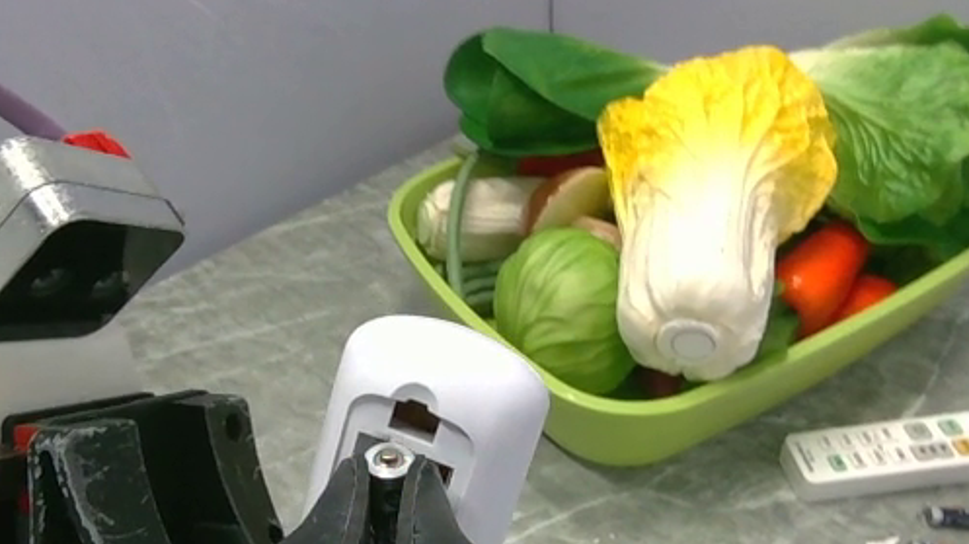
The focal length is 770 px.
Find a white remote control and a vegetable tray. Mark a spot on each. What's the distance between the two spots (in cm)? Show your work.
White remote control: at (960, 447), depth ≈ 41.2 cm
Vegetable tray: at (609, 431), depth ≈ 39.9 cm
Offset in the image plane ≈ 19.5 cm
Depth offset = 41.2 - 39.9 = 1.3 cm
Total distance = √(offset in the image plane² + depth offset²) = √(19.5² + 1.3²) = 19.5 cm
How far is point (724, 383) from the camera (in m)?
0.381
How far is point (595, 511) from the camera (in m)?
0.430
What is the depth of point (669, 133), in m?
0.420
